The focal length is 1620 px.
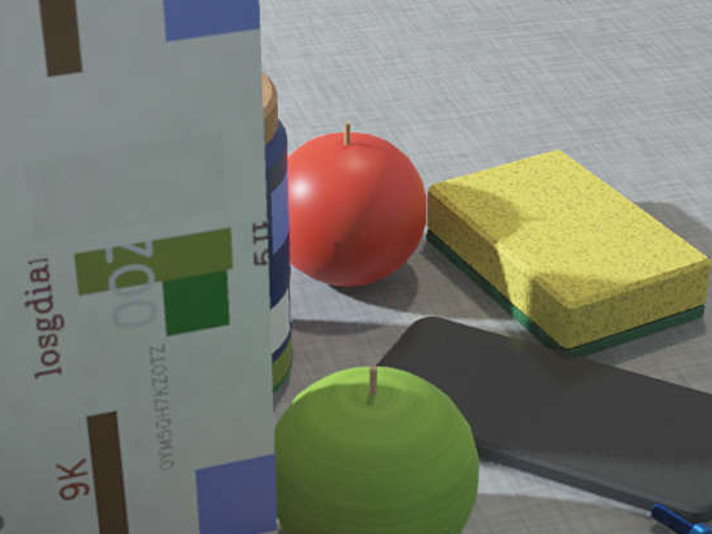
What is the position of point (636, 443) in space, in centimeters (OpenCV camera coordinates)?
(10.6, 6.7, 61.7)

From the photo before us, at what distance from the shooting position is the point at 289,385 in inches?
26.01

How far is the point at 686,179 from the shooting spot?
0.805 m

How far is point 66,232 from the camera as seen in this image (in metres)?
0.443

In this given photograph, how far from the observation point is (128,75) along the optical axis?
42.5cm

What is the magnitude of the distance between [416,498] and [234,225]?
0.124 m

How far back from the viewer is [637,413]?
632mm

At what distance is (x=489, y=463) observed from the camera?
61.9 centimetres

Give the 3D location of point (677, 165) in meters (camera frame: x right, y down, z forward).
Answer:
(0.160, -0.051, 0.817)

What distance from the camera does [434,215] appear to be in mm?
741

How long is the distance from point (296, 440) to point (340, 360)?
13.8cm

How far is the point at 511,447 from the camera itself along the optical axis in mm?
615

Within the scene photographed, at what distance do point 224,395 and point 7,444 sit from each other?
0.066 meters
